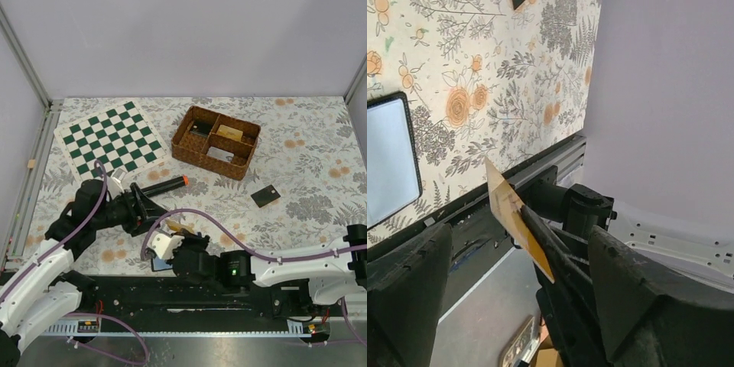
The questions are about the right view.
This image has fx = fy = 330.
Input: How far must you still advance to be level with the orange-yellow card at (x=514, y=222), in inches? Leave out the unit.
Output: 1.0
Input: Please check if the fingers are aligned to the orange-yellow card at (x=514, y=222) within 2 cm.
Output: No.
